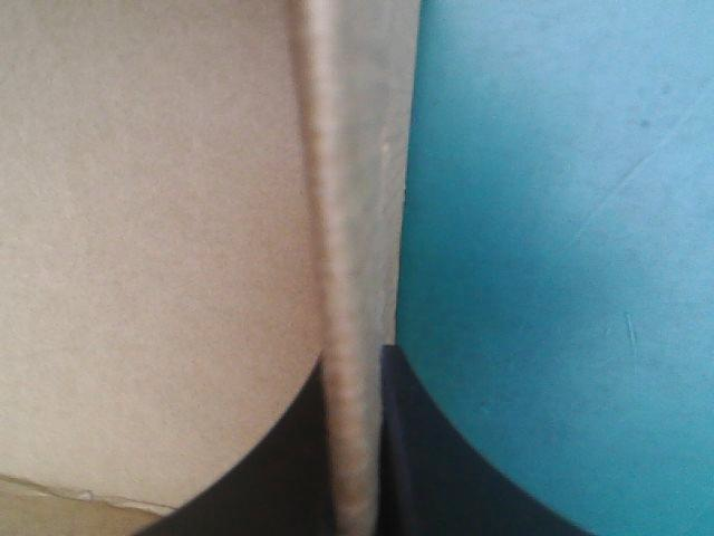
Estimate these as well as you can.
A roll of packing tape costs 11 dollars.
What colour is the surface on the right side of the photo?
It is teal blue.
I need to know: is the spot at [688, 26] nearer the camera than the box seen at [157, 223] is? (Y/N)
Y
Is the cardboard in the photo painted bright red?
No, the cardboard is a plain light brown.
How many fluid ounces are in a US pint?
There are 16 fluid ounces in a US pint.
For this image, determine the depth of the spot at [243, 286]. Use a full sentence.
As far as I can tell, the spot at [243, 286] is 171 mm from the camera.
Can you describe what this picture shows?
It is a close-up of brown cardboard with a blurry edge running down the middle, a blue surface to the right, and a dark gripper-like shape at the bottom.
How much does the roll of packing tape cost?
11 dollars
